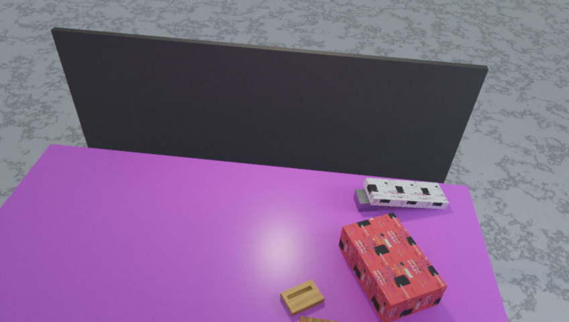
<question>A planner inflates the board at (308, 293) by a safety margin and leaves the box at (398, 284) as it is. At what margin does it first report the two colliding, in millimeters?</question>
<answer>95 mm.</answer>
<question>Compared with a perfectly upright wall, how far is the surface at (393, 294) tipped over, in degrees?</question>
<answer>90°.</answer>
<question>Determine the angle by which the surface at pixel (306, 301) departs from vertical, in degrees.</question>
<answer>90°.</answer>
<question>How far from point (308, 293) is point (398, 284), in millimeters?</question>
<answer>190 mm.</answer>
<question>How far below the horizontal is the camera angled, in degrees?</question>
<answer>41°.</answer>
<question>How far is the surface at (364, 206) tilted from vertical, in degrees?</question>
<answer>1°.</answer>
